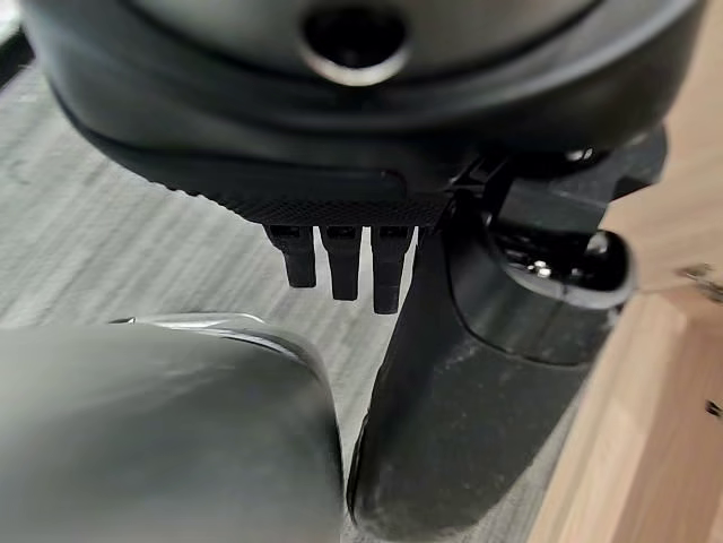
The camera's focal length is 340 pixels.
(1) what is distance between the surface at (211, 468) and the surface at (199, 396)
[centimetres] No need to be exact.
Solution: 2
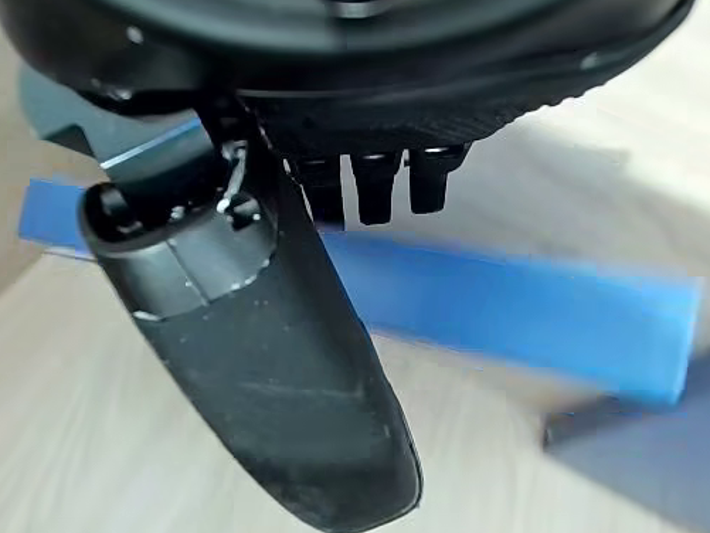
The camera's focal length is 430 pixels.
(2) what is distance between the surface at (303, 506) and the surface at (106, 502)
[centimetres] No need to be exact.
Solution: 26
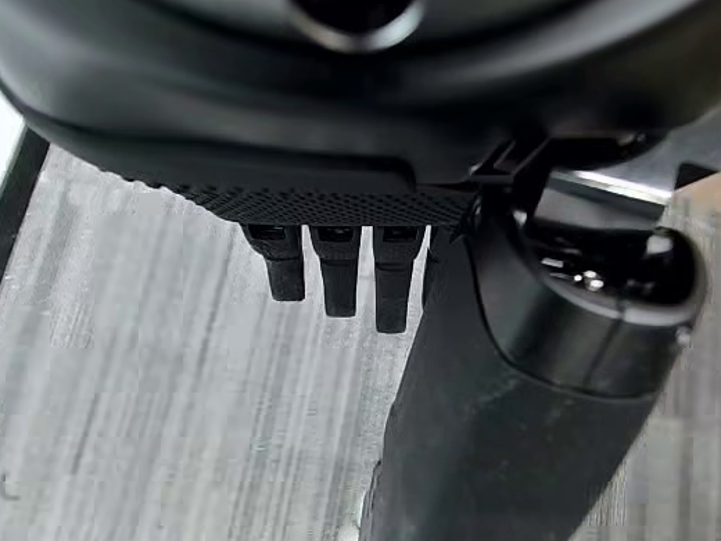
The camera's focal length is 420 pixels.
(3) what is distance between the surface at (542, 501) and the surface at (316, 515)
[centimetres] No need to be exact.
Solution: 49
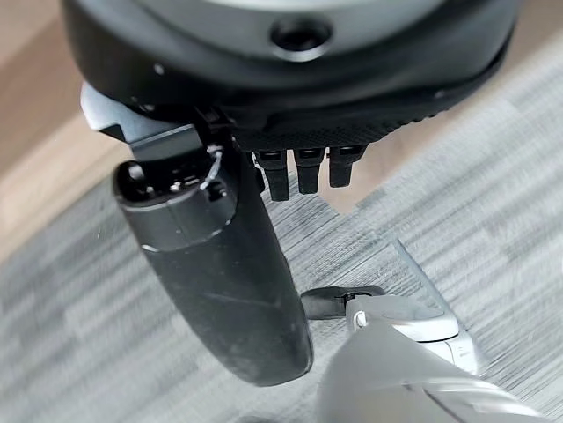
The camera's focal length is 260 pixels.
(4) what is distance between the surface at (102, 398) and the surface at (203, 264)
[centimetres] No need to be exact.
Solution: 78
